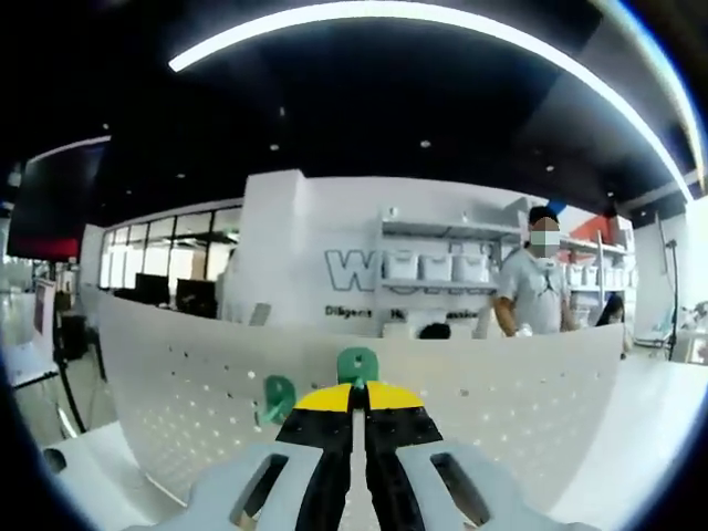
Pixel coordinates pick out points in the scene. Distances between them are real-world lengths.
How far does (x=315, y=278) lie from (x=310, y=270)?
0.376 feet

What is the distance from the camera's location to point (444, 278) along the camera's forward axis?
200.9 centimetres

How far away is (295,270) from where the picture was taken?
8.629 ft

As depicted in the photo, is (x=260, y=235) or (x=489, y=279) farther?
(x=260, y=235)

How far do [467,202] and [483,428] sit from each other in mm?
2933

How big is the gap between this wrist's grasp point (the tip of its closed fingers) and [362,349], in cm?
1.7

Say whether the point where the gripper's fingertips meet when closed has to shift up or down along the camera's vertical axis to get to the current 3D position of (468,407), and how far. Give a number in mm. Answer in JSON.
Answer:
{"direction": "down", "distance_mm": 42}

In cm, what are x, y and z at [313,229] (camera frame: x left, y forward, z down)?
(54.1, 276.7, -54.0)

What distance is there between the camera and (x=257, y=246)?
251.9 centimetres

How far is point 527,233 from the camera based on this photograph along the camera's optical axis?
1930 mm

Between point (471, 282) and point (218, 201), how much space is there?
152.52 inches

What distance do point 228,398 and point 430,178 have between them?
3030mm

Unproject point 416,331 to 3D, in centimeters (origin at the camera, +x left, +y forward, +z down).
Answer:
(-55.0, 213.4, 54.2)

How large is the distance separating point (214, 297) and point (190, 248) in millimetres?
1257

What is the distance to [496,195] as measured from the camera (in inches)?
100.49

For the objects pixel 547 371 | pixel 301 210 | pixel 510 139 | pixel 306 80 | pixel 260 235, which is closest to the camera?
pixel 547 371

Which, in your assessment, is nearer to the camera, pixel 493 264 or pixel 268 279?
pixel 493 264

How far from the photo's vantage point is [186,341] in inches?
6.45

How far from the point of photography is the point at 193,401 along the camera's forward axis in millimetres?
160

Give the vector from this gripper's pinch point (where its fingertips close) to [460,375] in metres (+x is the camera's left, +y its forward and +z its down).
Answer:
(-0.059, 0.013, 0.015)

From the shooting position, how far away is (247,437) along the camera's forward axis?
5.97 inches

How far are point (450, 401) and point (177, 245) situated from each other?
4.717 meters

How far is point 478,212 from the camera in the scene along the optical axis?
8.419 feet

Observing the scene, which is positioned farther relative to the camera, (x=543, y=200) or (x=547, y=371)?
(x=543, y=200)

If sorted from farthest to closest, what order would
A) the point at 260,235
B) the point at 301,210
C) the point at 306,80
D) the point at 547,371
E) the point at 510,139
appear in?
the point at 301,210
the point at 260,235
the point at 510,139
the point at 306,80
the point at 547,371

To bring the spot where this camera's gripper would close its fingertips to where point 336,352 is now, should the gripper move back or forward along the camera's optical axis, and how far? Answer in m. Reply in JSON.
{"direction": "forward", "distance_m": 0.023}

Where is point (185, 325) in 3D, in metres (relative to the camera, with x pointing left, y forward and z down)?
(0.155, 0.165, 0.046)
